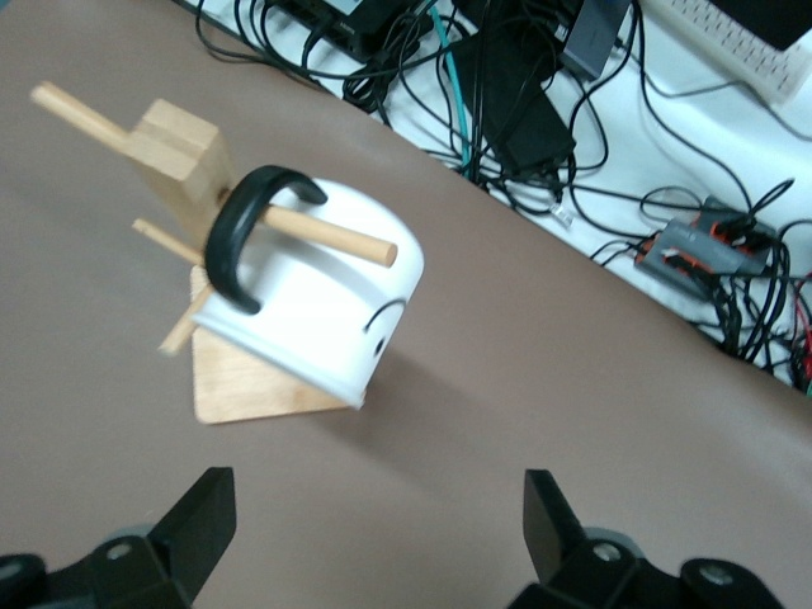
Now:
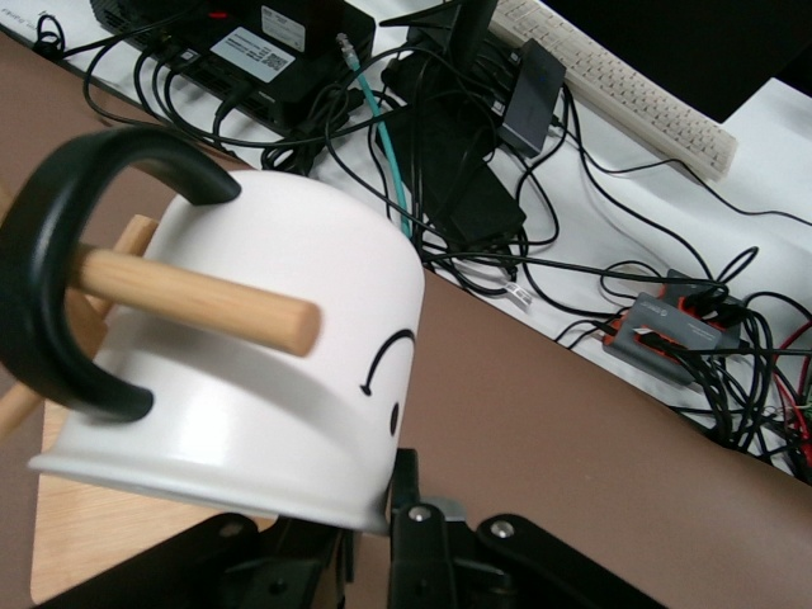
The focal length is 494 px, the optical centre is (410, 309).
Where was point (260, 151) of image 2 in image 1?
[341, 82]
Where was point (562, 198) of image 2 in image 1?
[616, 123]
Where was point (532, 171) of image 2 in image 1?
[589, 96]
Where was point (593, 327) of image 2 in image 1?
[627, 247]
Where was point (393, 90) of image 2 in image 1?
[463, 12]
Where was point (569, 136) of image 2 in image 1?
[631, 58]
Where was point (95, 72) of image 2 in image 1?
[203, 7]
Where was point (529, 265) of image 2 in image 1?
[574, 189]
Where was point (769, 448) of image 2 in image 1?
[773, 361]
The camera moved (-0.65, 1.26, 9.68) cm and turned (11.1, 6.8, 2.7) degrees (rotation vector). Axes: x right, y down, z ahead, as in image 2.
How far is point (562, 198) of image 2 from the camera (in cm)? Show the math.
Same point in image 1: (616, 123)
Lens distortion: small
With the camera's turn undone = (616, 123) rotated by (-11.1, -6.8, -2.7) degrees = (536, 224)
Disparity in x = 536 − 562 = -26 px
Pixels from centre = 536 − 410 = 126 px
Depth = (focal length × move right − pixels from centre × move ahead) ÷ disparity = (494 × (-0.65) − 126 × 9.68) ÷ (-26) = (-321.1 − 1219.68) ÷ (-26) = -1540.78 ÷ (-26) = 59.3 cm
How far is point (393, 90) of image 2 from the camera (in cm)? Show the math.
Same point in image 1: (463, 12)
Lens distortion: small
With the camera's turn undone = (463, 12) rotated by (-11.1, -6.8, -2.7) degrees = (391, 130)
Disparity in y = 130 − 90 = 40 px
Pixels from centre = 130 − 309 = -179 px
Depth = (focal length × move down − pixels from centre × move ahead) ÷ disparity = (494 × 1.26 − (-179) × 9.68) ÷ 40 = (622.44 − (-1732.72)) ÷ 40 = 2355.16 ÷ 40 = 58.9 cm
